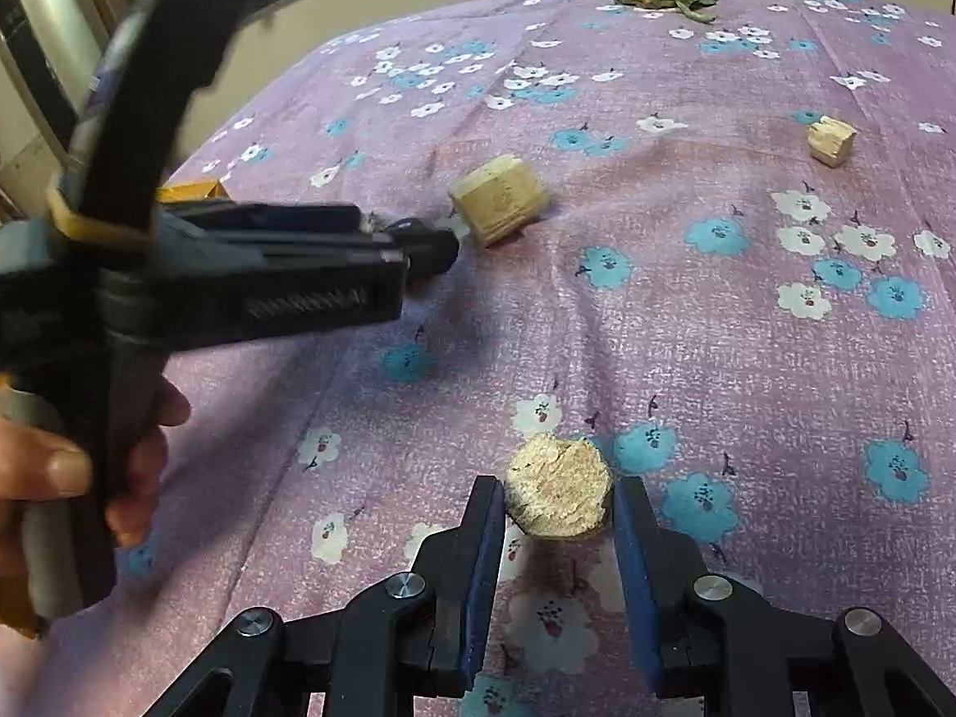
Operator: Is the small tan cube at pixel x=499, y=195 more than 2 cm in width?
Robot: yes
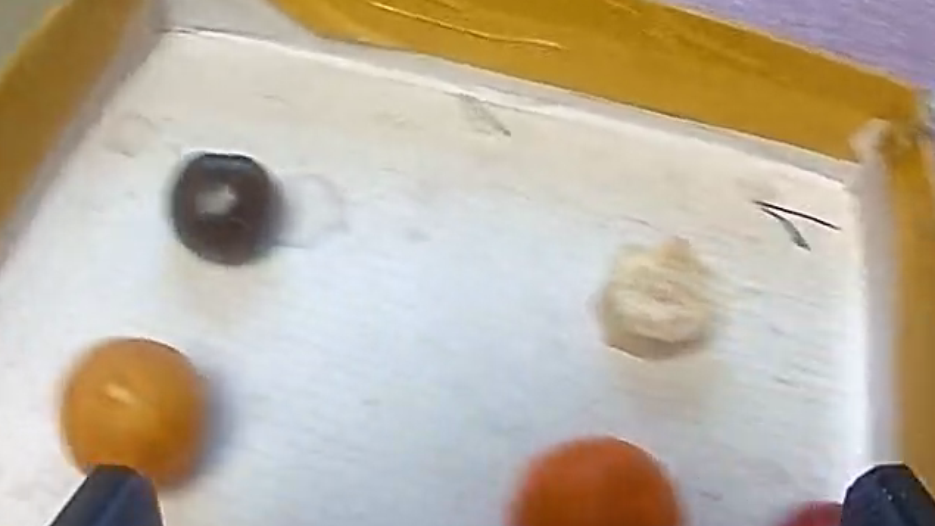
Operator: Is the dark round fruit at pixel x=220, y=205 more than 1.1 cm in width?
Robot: yes
